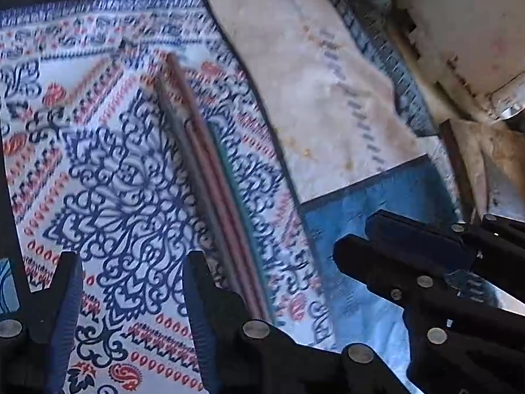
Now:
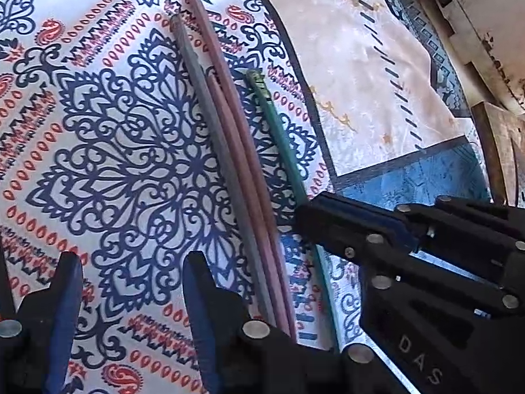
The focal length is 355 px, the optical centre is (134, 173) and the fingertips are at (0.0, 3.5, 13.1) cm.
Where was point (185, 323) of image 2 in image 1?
[174, 328]
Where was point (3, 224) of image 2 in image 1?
[25, 255]
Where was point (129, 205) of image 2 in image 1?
[125, 236]
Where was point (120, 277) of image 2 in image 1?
[120, 293]
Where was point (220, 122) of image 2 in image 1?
[198, 164]
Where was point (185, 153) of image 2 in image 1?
[169, 193]
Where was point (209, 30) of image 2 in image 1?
[186, 86]
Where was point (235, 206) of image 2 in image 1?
[212, 233]
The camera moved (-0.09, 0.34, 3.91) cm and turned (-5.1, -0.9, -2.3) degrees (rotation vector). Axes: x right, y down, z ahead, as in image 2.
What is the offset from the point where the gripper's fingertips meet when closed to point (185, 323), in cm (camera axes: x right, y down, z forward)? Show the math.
Match in image 1: (174, 328)
Lens distortion: too large to triangulate
Depth: about 13.9 cm
Right of the camera: about 2.2 cm
Down from the camera: about 6.3 cm
From the fingertips = (right, down, depth) - fingertips = (2.2, 6.3, 13.9) - (0.0, 3.5, 13.1) = (2.2, 2.8, 0.8) cm
Would the fingertips close on that exact spot? no
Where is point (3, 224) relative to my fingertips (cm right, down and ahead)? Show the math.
Match in image 1: (25, 255)
Lens distortion: small
With the camera's turn undone = (25, 255) rotated by (5.1, 0.9, 2.3) degrees = (30, 218)
Shift in x = 30 - 3 = 27 px
Pixels from centre = 30 - 134 = -104 px
Depth = (focal length * move right - pixels from centre * move ahead) / shift = (355 * (-0.09) - (-104) * 3.91) / 27 = (-31.95 - (-406.64)) / 27 = 374.69 / 27 = 13.9 cm
Right of the camera: about -5.4 cm
Down from the camera: about 2.1 cm
From the fingertips = (right, down, depth) - fingertips = (-5.4, 2.1, 13.9) - (0.0, 3.5, 13.1) = (-5.4, -1.4, 0.8) cm
Would the fingertips close on that exact spot? no
